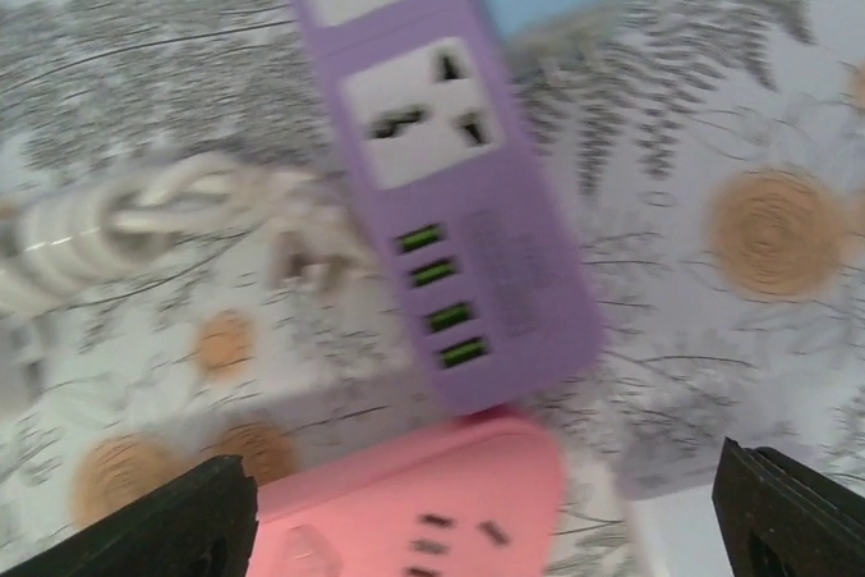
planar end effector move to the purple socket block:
left 0.004 metres, up 0.032 metres
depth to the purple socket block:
0.141 metres
